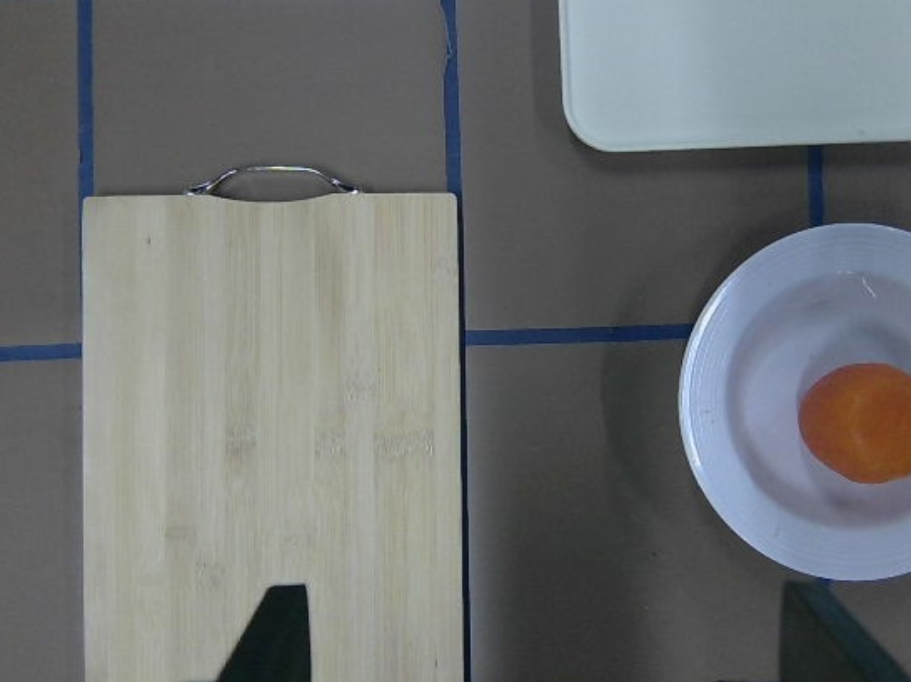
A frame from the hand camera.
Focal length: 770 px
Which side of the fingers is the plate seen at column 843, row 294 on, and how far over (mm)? 221 mm to the right.
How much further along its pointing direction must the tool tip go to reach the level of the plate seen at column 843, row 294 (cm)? About 34.9 cm.
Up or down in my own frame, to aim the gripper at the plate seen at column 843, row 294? Up.
